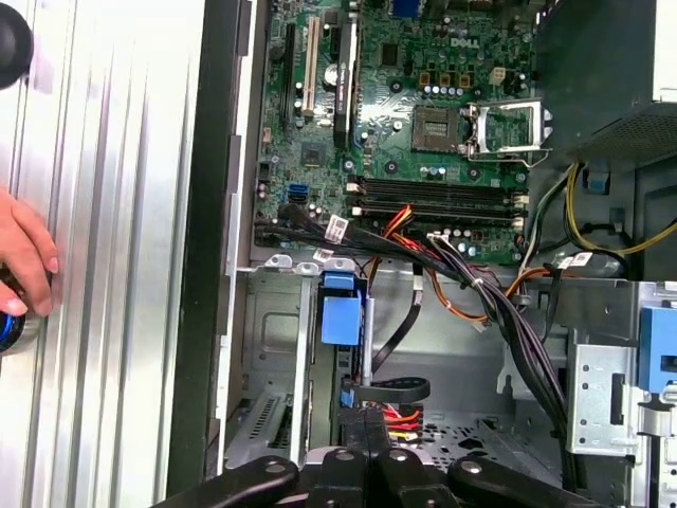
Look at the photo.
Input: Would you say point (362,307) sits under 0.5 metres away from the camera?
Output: Yes.
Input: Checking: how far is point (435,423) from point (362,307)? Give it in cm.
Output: Around 19.4 centimetres.
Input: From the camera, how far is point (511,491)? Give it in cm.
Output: Its depth is about 9.8 centimetres.
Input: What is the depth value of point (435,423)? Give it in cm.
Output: 37.8 centimetres from the camera.
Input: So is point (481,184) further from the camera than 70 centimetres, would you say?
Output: No.
